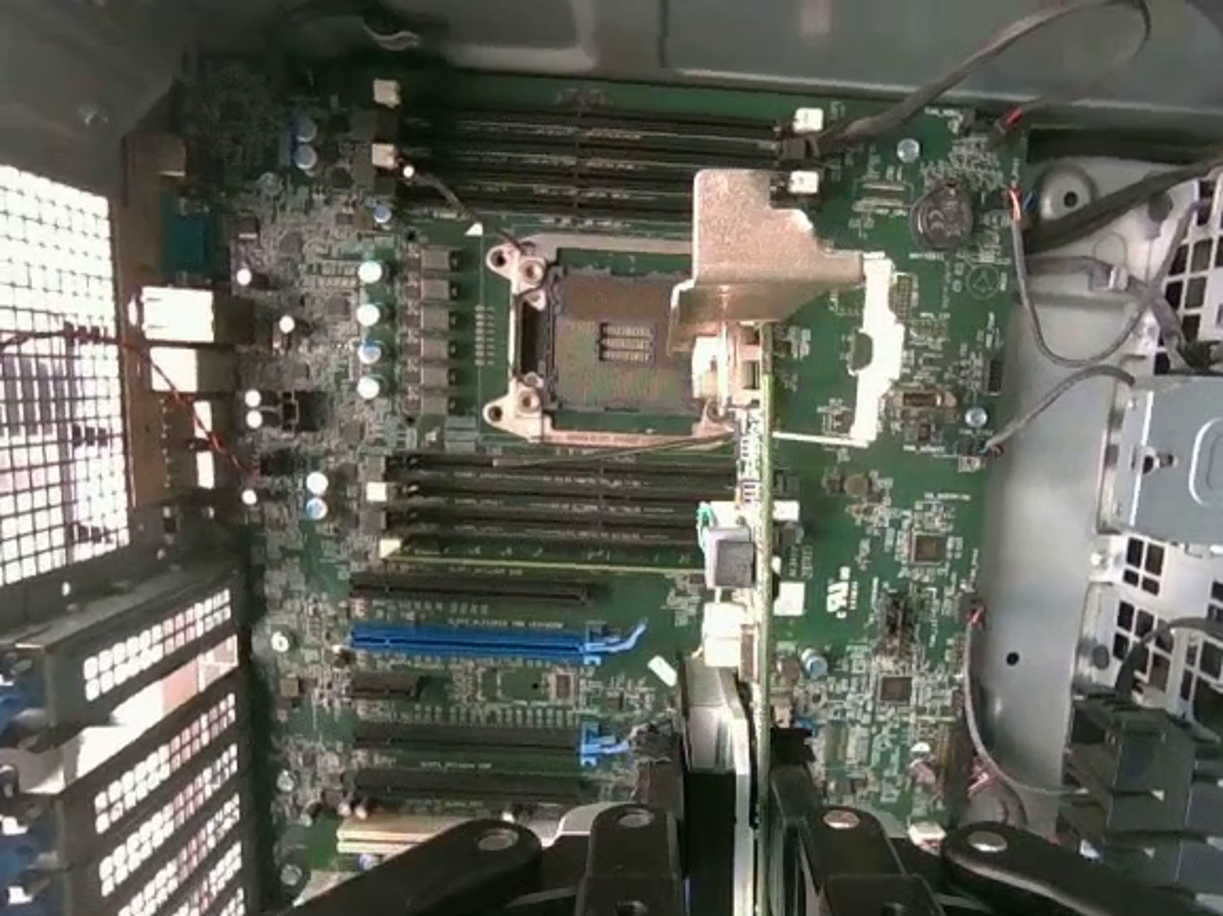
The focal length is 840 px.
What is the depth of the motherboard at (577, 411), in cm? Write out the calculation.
Real size: about 28.5 cm
Edge pixels: (548, 827), (601, 84)
Apparent size = sqrt((601 - 548)^2 + (827 - 84)^2) = 745 px
Depth = focal length * real size / apparent size = 840 * 28.5 / 745 = 32.1 cm
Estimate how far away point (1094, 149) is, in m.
0.317
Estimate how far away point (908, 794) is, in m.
0.343
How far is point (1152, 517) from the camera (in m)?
0.243
